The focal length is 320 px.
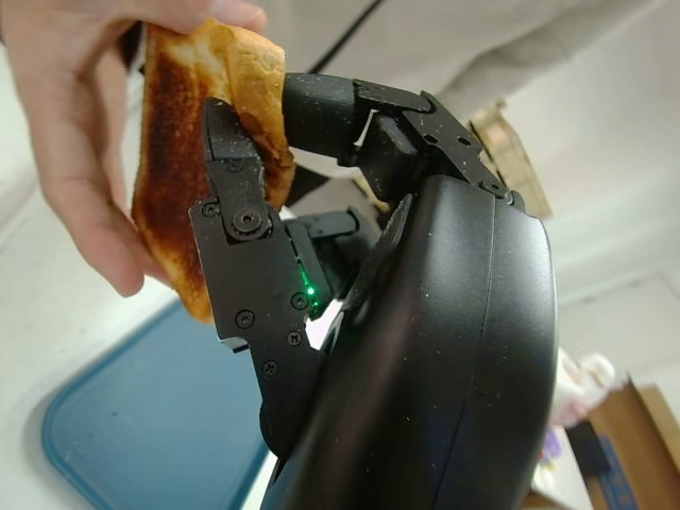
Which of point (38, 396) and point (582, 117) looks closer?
point (38, 396)

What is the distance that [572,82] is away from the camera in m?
2.49

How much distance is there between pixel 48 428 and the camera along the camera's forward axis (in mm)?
204

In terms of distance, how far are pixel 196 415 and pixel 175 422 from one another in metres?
0.02

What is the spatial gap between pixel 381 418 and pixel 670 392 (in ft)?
12.78

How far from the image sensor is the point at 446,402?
2.09 inches

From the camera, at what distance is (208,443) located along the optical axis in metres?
0.28

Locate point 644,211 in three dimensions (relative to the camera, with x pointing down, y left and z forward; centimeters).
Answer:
(-36.3, -291.8, 292.2)

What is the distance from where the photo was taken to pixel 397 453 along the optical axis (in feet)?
0.16

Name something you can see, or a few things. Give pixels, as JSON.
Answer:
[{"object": "slice", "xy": [175, 182]}]

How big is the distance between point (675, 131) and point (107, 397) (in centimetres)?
387.6

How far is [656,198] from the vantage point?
282.4 cm

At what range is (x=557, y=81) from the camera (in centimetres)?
251.3

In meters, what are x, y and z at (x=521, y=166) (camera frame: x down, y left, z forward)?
(-0.721, -1.617, 2.719)

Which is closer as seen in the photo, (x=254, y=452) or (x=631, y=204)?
(x=254, y=452)

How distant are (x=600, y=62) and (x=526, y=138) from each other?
27.74 inches

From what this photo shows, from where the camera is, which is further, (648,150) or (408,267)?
(648,150)

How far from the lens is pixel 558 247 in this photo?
10.808 ft
